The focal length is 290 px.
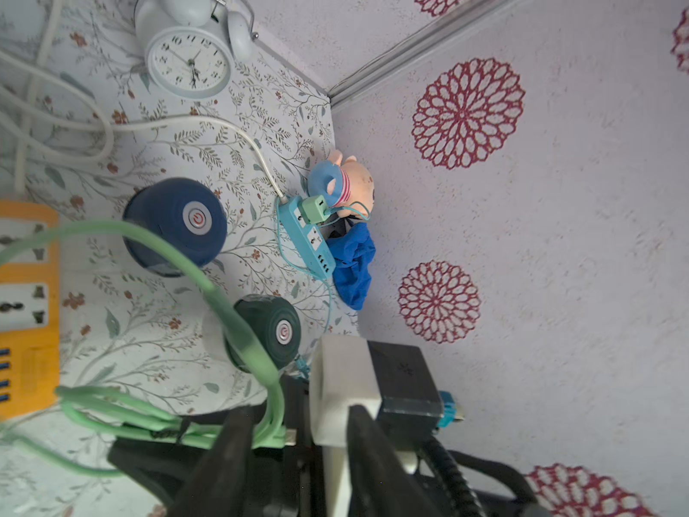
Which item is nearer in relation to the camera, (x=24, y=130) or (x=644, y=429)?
(x=24, y=130)

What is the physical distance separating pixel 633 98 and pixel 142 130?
0.737 meters

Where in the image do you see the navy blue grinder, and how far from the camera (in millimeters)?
(175, 224), 230 millimeters

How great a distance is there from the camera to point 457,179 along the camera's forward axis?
65.9cm

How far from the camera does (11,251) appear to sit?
0.194 metres

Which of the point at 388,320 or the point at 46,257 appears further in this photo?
the point at 388,320

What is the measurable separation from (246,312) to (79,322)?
0.158 metres

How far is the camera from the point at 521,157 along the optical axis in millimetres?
602

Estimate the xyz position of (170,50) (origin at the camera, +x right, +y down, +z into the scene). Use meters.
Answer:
(-0.190, -0.214, 0.292)

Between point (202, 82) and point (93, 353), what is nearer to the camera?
point (93, 353)

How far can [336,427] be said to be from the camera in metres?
0.110

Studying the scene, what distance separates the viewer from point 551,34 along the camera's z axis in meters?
0.578

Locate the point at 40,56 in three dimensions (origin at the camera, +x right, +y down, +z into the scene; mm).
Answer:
(-298, -187, 244)

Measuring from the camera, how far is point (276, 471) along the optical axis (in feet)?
0.470

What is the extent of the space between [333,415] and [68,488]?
29.9 cm

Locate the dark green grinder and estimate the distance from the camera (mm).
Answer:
(266, 331), 306 mm

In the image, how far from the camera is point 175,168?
13.81 inches

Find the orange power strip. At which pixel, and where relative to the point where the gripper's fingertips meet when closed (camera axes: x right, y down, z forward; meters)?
(17,308), offset (-0.242, -0.013, 0.099)

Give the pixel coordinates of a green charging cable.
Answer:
(181,264)

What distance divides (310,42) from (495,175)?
18.20 inches

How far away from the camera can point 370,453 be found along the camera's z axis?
0.075m
